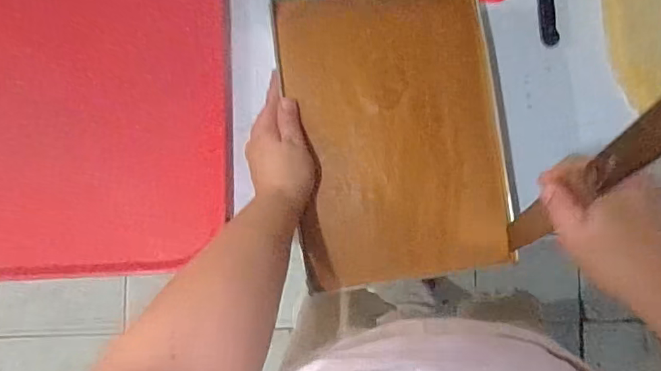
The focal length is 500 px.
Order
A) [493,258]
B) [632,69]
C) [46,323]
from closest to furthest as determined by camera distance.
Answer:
[493,258] < [632,69] < [46,323]

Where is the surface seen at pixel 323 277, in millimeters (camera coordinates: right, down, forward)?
(-6, 100, 540)

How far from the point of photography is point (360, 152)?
0.548 meters

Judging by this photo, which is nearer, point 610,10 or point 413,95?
point 413,95

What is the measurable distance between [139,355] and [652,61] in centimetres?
68.2

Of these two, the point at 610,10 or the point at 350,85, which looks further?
the point at 610,10

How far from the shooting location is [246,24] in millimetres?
664

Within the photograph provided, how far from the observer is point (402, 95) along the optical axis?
55.3cm

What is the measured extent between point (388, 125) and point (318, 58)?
107 millimetres

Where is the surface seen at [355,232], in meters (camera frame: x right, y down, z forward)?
(0.029, 0.052, 0.543)

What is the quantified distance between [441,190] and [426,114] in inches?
3.41

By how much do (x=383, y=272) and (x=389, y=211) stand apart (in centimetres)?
6.8

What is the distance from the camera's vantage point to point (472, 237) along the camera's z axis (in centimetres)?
54.6

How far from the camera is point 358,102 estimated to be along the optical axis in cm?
55.3

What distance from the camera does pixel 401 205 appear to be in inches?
21.52

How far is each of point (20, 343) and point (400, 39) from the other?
1.336 metres

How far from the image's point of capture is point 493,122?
0.558 m

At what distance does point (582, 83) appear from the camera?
25.39 inches

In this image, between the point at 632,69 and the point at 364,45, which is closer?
the point at 364,45

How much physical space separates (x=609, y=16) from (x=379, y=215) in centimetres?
42.7

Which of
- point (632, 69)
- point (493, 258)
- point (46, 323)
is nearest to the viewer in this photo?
point (493, 258)

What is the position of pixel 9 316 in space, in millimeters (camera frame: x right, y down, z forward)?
(-798, 337, 1372)

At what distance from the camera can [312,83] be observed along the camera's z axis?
564 mm
